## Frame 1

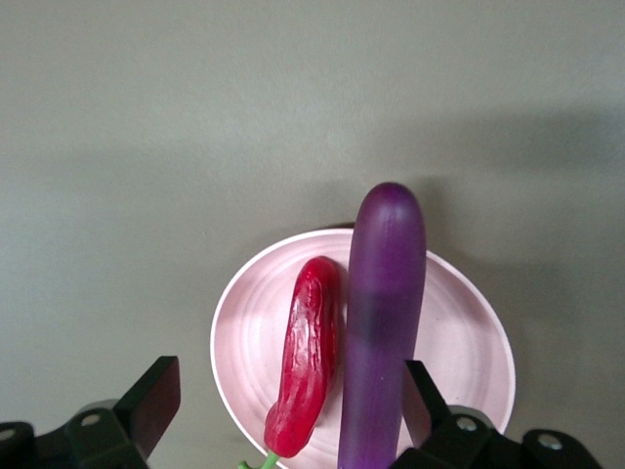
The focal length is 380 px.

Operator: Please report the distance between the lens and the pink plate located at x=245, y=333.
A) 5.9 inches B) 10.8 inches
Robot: B
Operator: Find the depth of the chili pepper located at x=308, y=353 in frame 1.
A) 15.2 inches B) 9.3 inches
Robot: B
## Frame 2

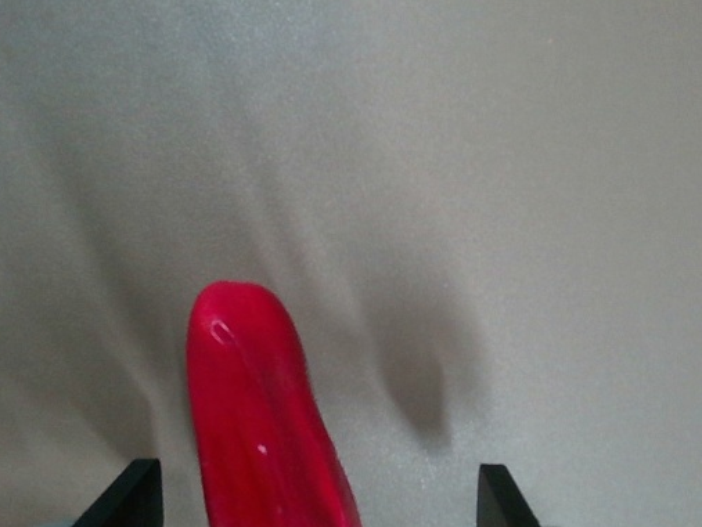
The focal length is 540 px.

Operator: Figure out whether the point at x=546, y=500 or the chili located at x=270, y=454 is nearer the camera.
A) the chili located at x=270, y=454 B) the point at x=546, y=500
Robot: A
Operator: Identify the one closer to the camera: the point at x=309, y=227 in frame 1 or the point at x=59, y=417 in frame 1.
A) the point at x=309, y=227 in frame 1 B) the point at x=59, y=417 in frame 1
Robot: A
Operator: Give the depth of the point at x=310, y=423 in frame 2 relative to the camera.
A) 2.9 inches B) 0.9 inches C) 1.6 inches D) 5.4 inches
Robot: D
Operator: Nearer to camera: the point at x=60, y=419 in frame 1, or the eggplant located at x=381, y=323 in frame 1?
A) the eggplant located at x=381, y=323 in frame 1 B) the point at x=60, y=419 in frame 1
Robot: A
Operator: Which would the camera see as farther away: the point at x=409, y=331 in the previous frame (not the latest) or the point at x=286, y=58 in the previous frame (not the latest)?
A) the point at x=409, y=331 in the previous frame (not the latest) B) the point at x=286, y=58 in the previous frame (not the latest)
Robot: B
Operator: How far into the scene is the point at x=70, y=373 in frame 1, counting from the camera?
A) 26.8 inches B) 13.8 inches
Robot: B
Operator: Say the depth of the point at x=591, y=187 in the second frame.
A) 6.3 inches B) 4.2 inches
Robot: A
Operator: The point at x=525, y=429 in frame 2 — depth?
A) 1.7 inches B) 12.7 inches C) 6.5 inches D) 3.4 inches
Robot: C
